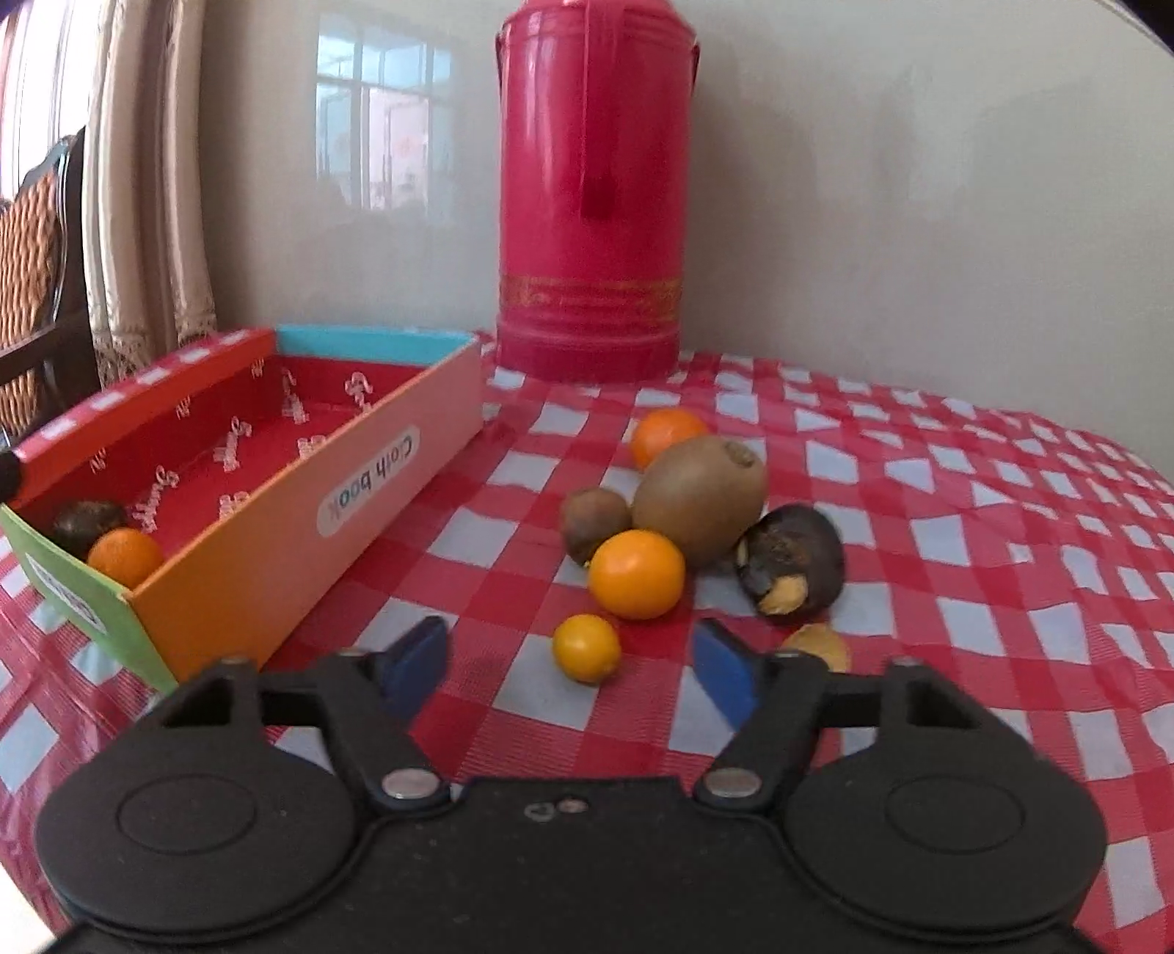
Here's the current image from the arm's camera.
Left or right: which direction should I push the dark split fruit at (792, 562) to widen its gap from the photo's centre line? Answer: right
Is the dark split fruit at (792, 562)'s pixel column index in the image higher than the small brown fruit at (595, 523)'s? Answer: yes
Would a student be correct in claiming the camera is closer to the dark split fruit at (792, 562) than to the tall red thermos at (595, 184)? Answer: yes
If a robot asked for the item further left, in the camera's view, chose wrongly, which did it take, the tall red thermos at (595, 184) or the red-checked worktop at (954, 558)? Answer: the red-checked worktop
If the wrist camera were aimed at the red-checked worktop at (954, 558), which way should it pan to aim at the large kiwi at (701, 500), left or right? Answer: left
